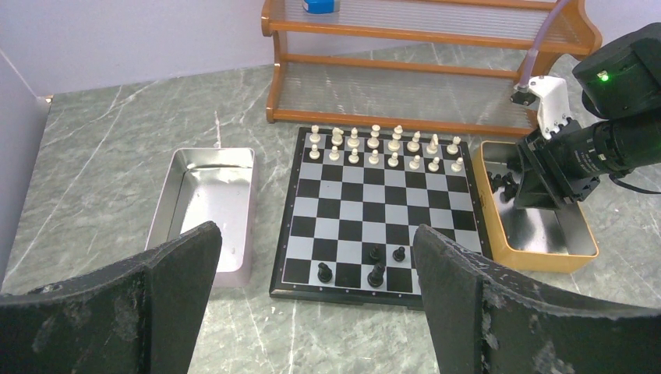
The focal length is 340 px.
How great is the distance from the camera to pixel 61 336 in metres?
0.06

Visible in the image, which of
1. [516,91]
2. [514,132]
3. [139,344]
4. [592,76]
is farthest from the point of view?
[514,132]

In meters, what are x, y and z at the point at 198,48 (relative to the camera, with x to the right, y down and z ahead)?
(-0.248, -0.266, 0.632)

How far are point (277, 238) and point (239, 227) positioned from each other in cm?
5.6

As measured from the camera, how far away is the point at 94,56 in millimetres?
590

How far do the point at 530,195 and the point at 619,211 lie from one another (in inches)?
7.11

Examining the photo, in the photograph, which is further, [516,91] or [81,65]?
[81,65]

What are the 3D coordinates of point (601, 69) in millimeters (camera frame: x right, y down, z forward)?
(250, -110, 306)

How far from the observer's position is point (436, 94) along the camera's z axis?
65.7cm

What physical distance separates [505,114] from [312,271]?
18.85 inches

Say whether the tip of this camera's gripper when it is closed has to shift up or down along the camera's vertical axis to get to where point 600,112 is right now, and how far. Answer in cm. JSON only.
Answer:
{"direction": "up", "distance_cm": 9.3}

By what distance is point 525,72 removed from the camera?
1.364 ft

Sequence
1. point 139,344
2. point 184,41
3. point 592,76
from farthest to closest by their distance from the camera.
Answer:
point 184,41 → point 592,76 → point 139,344

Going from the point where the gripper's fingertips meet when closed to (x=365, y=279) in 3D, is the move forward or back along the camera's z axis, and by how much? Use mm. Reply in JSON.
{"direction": "forward", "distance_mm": 264}

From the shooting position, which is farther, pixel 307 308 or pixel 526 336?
pixel 307 308

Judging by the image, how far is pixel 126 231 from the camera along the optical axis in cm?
45.6

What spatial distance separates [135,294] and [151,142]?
0.54 m

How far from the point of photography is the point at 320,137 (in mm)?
553

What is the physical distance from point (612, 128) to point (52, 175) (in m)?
0.73

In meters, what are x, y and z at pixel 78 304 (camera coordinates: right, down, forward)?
(-0.050, 0.023, 0.066)

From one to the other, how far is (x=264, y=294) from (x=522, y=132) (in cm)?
49.5

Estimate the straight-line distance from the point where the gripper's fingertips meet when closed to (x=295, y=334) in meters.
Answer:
0.28

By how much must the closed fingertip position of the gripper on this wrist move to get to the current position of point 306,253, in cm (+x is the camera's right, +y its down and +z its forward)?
(-2.3, 6.5, 28.2)

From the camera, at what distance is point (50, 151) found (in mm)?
533

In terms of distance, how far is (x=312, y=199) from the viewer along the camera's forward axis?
0.48 m

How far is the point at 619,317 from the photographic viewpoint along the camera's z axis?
44 mm

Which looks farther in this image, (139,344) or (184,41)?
(184,41)
